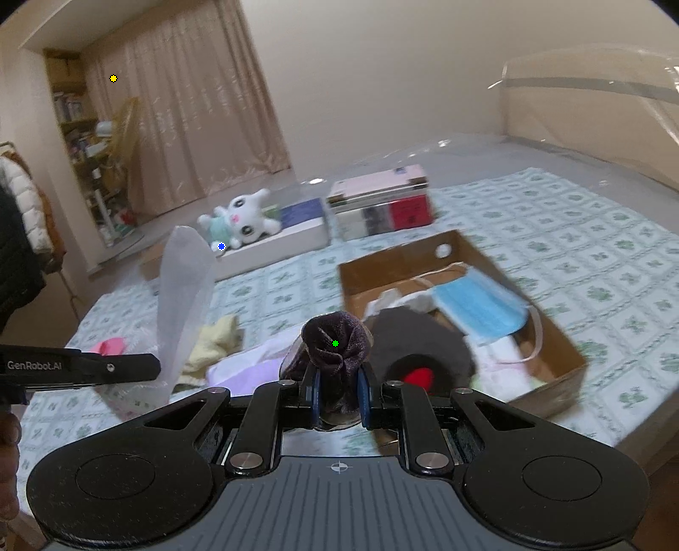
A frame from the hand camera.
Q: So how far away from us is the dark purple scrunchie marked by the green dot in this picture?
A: About 0.130 metres.
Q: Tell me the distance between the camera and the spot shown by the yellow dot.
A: About 1.556 metres.
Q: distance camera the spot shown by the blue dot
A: About 0.738 metres.
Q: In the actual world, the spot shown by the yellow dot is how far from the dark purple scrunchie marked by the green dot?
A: About 2.804 metres.
